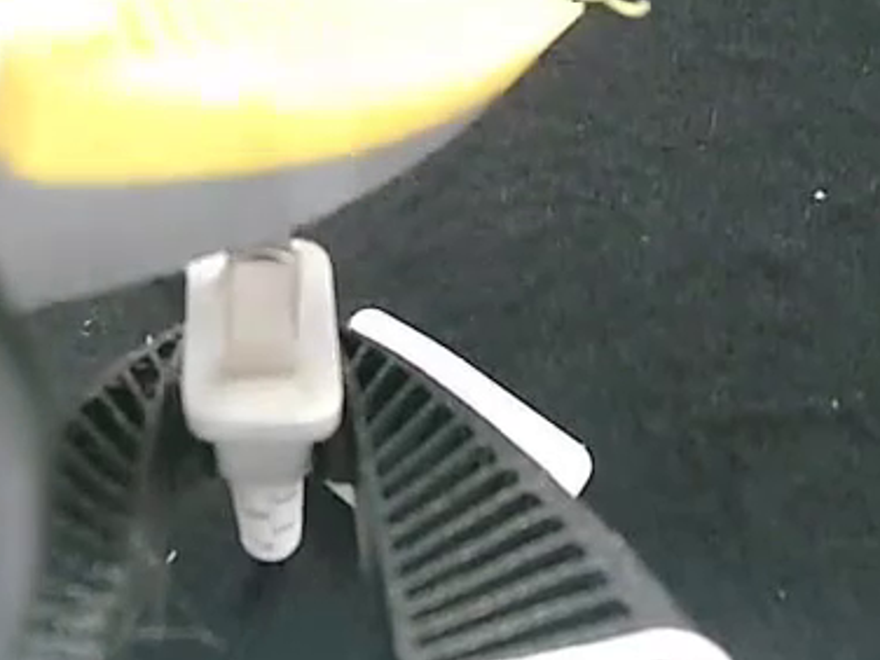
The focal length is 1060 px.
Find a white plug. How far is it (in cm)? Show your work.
Position in the image: (263, 340)
Edge pixels: (183, 410), (342, 396)
Size in pixels = √((342 − 183)² + (410 − 396)²) = 160 px
Real size ≈ 1.7 cm
Depth = focal length × real size / size in pixels = 1060 × 1.7 / 160 = 11.3 cm
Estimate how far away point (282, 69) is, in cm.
6.3
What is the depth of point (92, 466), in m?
0.103
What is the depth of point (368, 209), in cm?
21.1
